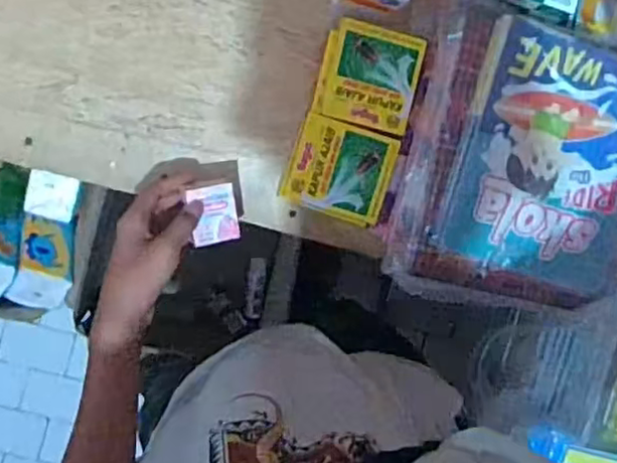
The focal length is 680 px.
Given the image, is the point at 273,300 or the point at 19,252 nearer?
the point at 19,252

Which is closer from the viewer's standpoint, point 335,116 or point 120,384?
point 120,384

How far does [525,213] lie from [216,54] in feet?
1.106

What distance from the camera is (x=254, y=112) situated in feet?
2.271

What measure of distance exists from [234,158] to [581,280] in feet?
1.163

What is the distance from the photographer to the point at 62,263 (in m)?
1.185

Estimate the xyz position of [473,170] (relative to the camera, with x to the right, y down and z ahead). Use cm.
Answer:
(14.4, -5.3, 58.8)

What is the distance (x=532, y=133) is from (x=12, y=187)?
915 mm

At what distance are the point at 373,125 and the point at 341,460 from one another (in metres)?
0.329

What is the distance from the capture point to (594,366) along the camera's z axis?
61.6 cm

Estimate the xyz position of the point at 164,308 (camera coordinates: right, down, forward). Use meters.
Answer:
(-0.301, 0.161, 1.413)

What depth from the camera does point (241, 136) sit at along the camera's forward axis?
0.692m

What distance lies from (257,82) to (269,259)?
2.600 feet

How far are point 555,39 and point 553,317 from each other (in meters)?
0.263

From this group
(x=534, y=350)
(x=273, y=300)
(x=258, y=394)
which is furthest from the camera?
(x=273, y=300)

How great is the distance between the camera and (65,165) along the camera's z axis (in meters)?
0.678

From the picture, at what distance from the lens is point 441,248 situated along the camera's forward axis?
60.1 cm

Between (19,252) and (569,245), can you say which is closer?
(569,245)

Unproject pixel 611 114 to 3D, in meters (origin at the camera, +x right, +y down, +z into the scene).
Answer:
(0.268, -0.104, 0.597)

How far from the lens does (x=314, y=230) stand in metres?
0.709

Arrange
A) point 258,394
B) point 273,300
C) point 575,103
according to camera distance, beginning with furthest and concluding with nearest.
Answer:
1. point 273,300
2. point 575,103
3. point 258,394

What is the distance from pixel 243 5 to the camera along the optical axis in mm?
675

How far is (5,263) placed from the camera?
1.137 m
